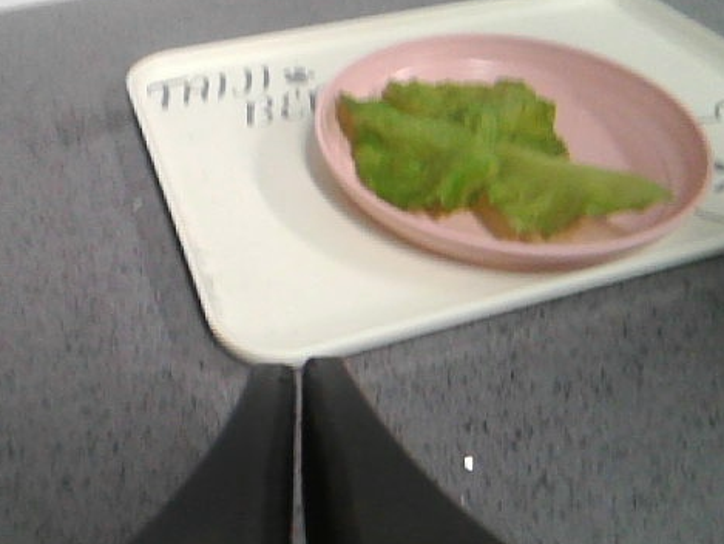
camera distance the surface at x=169, y=166 minus the surface at x=48, y=438: 0.127m
the surface at x=474, y=526-the surface at x=524, y=104 closer to camera: the surface at x=474, y=526
closer: the surface at x=320, y=169 or the surface at x=559, y=333: the surface at x=559, y=333
